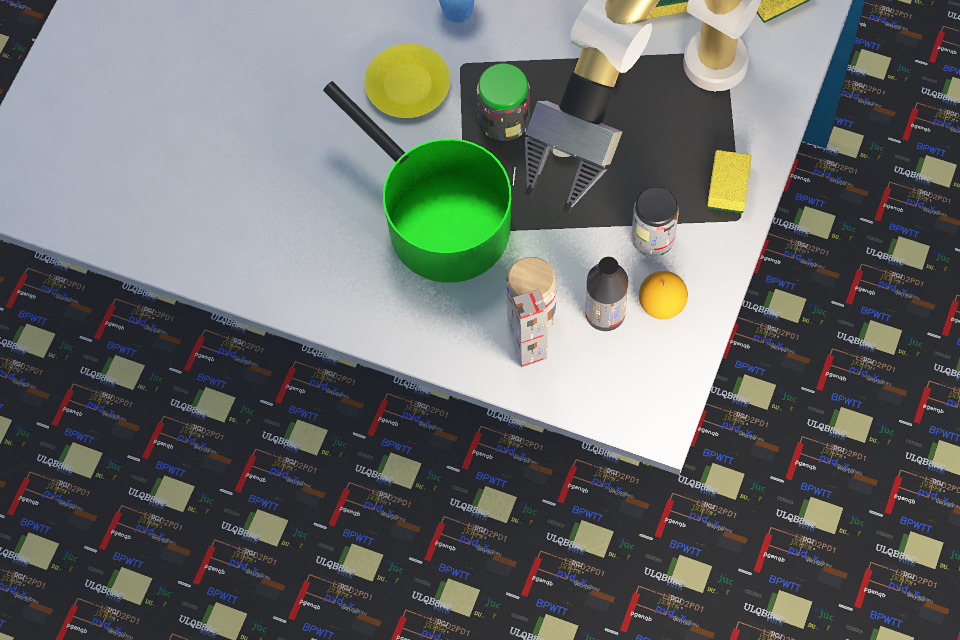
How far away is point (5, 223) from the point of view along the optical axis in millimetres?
3404

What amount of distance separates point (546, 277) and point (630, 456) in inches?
12.11

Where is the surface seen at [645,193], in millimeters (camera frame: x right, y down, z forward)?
(256, -196, 3260)

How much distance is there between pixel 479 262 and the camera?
3.298 metres

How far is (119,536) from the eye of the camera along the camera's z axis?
12.880ft

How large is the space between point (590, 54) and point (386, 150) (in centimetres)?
44.6

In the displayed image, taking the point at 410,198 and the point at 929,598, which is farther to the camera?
the point at 929,598

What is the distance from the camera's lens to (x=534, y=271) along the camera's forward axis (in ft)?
10.456

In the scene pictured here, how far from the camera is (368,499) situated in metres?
3.941

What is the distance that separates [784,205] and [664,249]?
2.958 feet

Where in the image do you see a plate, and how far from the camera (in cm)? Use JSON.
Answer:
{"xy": [407, 80], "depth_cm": 348.6}

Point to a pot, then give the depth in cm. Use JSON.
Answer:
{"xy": [441, 202], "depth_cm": 339.2}

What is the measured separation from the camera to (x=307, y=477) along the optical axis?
3963mm

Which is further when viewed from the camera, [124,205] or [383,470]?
[383,470]

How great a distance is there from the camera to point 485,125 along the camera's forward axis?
3411mm

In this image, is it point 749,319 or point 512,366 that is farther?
point 749,319

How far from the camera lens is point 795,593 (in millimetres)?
3845

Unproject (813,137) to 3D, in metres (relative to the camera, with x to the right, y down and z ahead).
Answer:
(0.664, -0.363, 4.193)

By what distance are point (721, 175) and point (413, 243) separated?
0.516m
